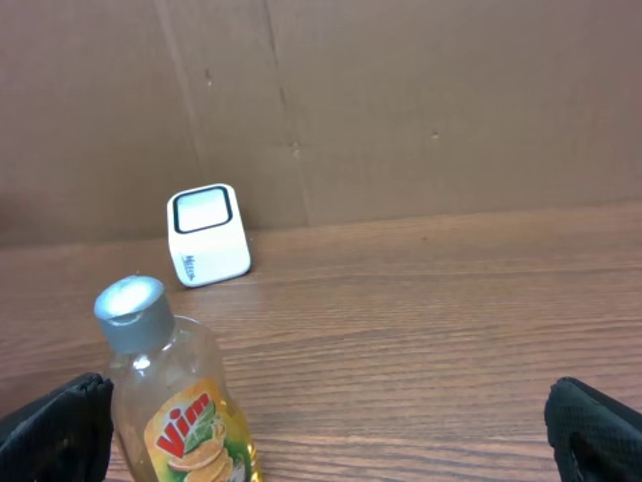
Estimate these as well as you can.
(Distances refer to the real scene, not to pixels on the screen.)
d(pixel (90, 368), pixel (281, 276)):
8.6 inches
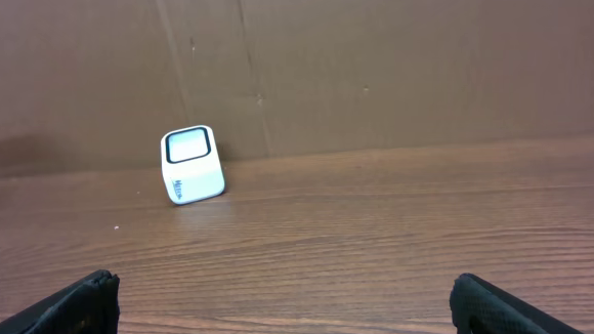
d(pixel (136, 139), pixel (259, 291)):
19.4 inches
